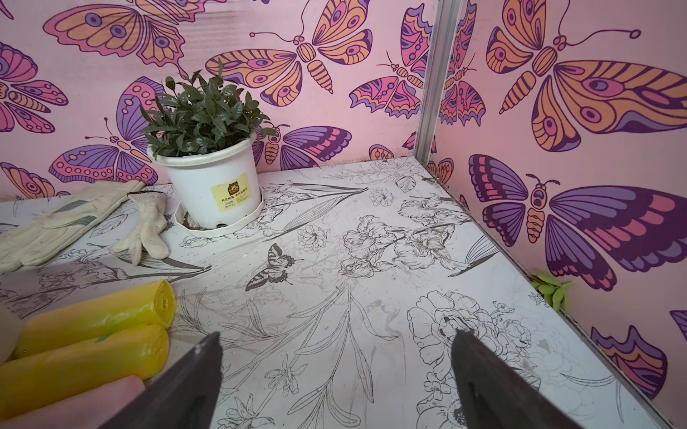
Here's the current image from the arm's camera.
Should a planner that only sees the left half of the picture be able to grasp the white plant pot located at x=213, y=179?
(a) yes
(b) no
a
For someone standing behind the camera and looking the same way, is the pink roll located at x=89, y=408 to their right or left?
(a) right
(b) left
b
